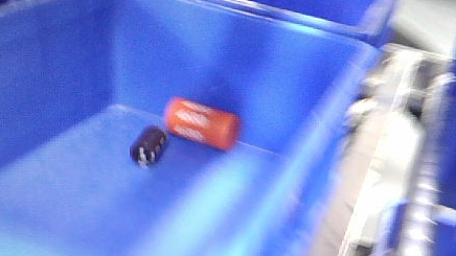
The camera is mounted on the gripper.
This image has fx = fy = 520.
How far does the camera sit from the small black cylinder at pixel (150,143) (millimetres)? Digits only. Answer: 567
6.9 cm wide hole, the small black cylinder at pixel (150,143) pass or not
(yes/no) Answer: Yes
